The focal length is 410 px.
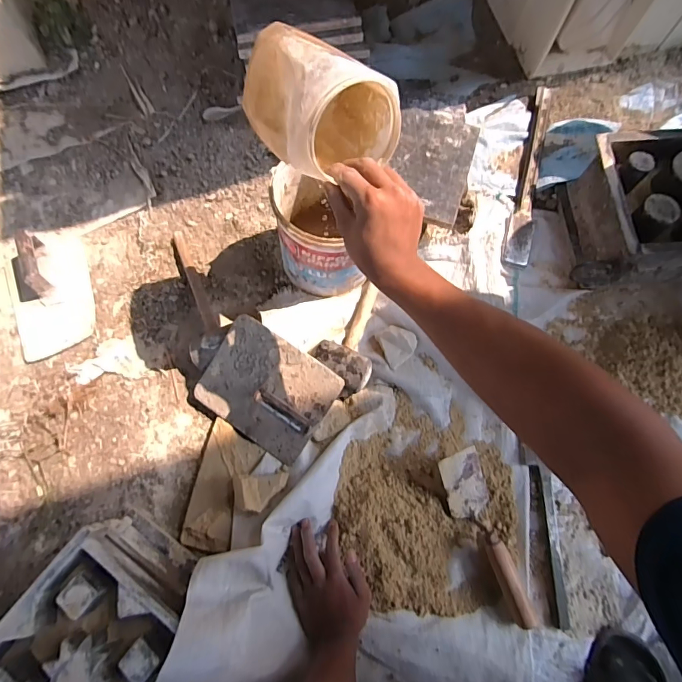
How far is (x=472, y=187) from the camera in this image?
838mm

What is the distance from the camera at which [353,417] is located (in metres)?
0.72

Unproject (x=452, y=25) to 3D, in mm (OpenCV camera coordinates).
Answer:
(258, -733, 963)

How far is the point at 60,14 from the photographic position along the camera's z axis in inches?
37.39

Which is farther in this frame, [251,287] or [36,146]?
[36,146]

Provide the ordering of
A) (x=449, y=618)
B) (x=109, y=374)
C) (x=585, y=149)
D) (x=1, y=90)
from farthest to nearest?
1. (x=1, y=90)
2. (x=585, y=149)
3. (x=109, y=374)
4. (x=449, y=618)

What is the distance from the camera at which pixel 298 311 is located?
2.410 feet

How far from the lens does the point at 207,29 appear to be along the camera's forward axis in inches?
38.70

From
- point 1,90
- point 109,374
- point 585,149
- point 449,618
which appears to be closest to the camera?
point 449,618

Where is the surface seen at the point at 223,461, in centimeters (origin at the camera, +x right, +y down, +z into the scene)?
(-18.9, 19.5, 66.4)

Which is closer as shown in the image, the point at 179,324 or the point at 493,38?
the point at 179,324

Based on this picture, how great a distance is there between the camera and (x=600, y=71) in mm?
909

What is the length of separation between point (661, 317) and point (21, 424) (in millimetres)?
1151

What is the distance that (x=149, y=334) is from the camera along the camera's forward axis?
0.76 meters

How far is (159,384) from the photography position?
28.68 inches

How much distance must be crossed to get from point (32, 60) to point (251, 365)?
35.04 inches

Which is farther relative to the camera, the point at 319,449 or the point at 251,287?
the point at 251,287

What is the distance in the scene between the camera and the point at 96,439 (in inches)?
27.29

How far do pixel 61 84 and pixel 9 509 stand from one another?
2.986ft

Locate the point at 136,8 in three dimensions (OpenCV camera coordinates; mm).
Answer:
(-495, -805, 1006)

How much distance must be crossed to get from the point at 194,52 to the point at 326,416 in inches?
35.31

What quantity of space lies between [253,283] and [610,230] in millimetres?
665

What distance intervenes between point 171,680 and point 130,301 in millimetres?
587
